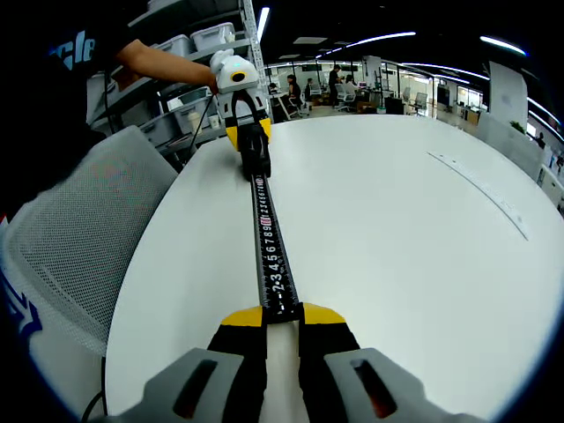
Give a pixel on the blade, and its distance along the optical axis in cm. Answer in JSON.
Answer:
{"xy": [269, 256], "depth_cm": 15.6}

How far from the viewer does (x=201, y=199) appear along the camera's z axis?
0.906 ft

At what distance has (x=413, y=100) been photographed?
12.360 feet

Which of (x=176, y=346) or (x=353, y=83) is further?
(x=353, y=83)

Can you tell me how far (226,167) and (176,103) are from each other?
3.13 meters

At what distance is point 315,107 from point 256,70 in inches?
222.19

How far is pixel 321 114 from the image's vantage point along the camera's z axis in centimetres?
408.2

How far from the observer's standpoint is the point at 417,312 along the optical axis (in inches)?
4.03

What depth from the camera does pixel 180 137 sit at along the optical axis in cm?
112.3

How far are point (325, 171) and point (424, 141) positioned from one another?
0.35 meters

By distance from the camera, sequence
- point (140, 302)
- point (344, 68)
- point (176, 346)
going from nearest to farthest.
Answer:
point (176, 346)
point (140, 302)
point (344, 68)

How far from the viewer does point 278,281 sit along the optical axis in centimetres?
13.5

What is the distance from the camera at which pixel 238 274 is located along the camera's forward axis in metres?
0.16

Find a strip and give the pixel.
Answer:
(480,189)

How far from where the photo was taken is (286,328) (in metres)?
0.12

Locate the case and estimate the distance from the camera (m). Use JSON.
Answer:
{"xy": [256, 150], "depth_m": 0.269}

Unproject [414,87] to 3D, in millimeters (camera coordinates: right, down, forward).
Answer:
(3899, -3937, 3547)

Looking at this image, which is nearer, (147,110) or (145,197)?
(145,197)

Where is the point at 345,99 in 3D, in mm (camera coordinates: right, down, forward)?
(1555, -3112, 3988)

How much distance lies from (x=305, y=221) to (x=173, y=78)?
0.45 m
